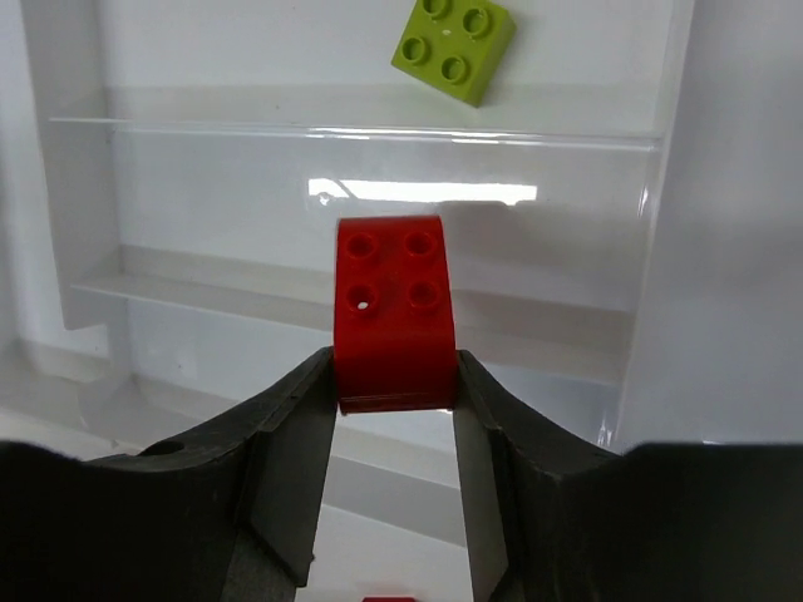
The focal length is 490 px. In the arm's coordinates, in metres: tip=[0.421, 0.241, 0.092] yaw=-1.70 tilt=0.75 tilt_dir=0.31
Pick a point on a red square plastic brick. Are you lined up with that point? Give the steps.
Red square plastic brick: at (392, 331)
Spot straight below the gripper: (393, 360)
Offset right in the image ~ 0.004 m
Offset up in the image ~ 0.012 m
Image right, in the arm's axes = (cos(yaw), sin(yaw)) = (cos(-1.70), sin(-1.70)) = (-0.129, -0.992)
Image up, in the arm's axes = (-sin(yaw), cos(yaw)) = (0.992, -0.129)
Move = offset right * image right + offset up * image up = 0.004 * (-0.129, -0.992) + 0.012 * (0.992, -0.129) = (0.011, -0.006) m
New position = tip + move = (0.421, 0.241) + (0.011, -0.006) = (0.432, 0.235) m
Length of the move = sqrt(0.011**2 + (-0.006)**2) = 0.013 m
Lined up (within 0.02 m)? 0.013 < 0.02, so yes
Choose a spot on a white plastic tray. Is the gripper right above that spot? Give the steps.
White plastic tray: at (252, 188)
Spot straight below the gripper: (393, 360)
Offset right in the image ~ -0.100 m
Offset up in the image ~ 0.051 m
Image right, in the arm's axes = (cos(yaw), sin(yaw)) = (cos(-1.70), sin(-1.70)) = (-0.129, -0.992)
Image up, in the arm's axes = (-sin(yaw), cos(yaw)) = (0.992, -0.129)
Move = offset right * image right + offset up * image up = -0.100 * (-0.129, -0.992) + 0.051 * (0.992, -0.129) = (0.063, 0.093) m
New position = tip + move = (0.421, 0.241) + (0.063, 0.093) = (0.484, 0.334) m
Length of the move = sqrt(0.063**2 + 0.093**2) = 0.112 m
Lined up (within 0.02 m)? 0.112 >= 0.02, so no
